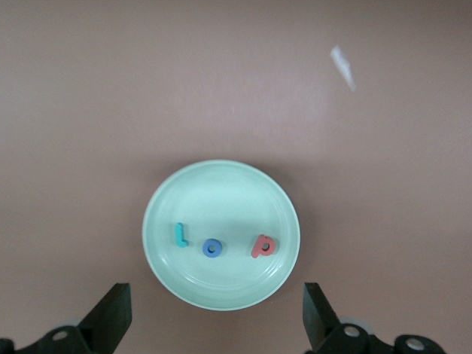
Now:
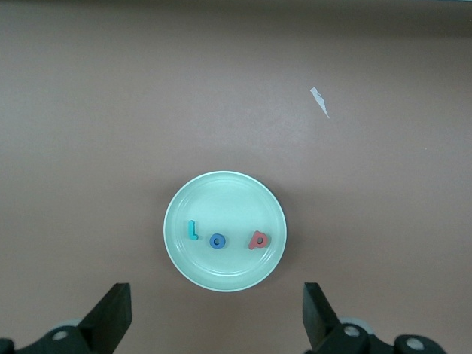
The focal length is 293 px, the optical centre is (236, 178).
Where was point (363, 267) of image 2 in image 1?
[392, 275]
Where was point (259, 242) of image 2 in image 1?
[264, 248]
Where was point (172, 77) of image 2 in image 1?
[147, 36]
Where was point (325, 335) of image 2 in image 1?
on the gripper
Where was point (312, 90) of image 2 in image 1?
[334, 52]
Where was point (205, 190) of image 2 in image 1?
[196, 185]
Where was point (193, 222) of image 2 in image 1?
[181, 225]
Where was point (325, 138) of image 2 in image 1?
[349, 116]
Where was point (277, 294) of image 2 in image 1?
[287, 310]
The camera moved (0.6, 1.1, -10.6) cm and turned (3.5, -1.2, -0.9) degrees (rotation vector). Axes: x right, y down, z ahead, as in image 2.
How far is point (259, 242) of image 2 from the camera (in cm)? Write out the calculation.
Same point in image 1: (264, 248)
Lens distortion: small
Corrected for the turn = (264, 248) rotated by (-3.5, 1.2, 0.9) degrees = (269, 268)
Parallax in y = 268 − 242 = 26 px
Pixels from centre = 268 − 178 = 90 px
Depth = (focal length × move down − pixels from centre × move ahead) ÷ parallax = (293 × 1.1 − 90 × (-10.6)) ÷ 26 = (322.3 − (-954)) ÷ 26 = 1276.3 ÷ 26 = 49.1 cm
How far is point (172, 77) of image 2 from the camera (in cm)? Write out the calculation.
Same point in image 1: (147, 36)
Lens distortion: small
Corrected for the turn = (147, 36) rotated by (-3.5, 1.2, 0.9) degrees = (158, 57)
Parallax in y = 57 − 77 = -20 px
Pixels from centre = 57 − 178 = -121 px
Depth = (focal length × move down − pixels from centre × move ahead) ÷ parallax = (293 × 1.1 − (-121) × (-10.6)) ÷ (-20) = (322.3 − 1282.6) ÷ (-20) = -960.3 ÷ (-20) = 48.0 cm
